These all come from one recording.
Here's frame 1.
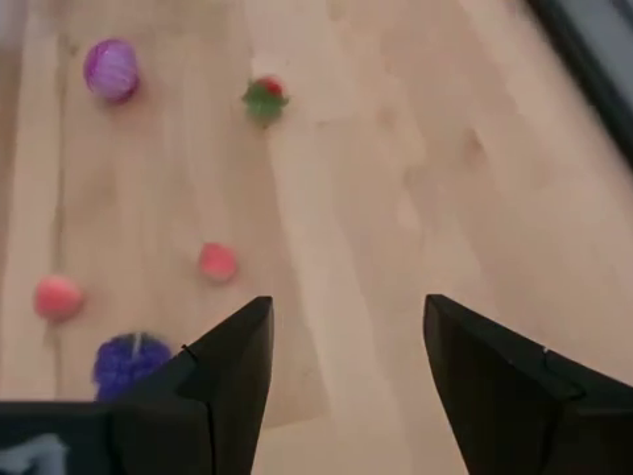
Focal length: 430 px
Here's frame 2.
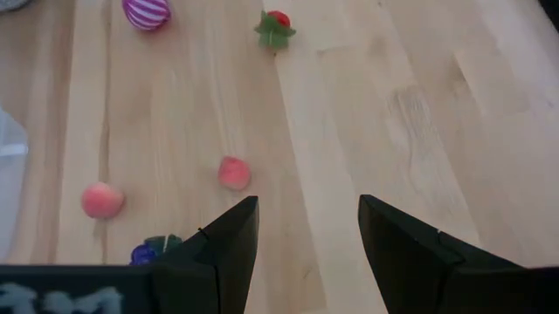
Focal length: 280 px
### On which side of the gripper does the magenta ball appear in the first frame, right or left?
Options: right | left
left

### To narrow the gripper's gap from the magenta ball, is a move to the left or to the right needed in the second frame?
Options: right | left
left

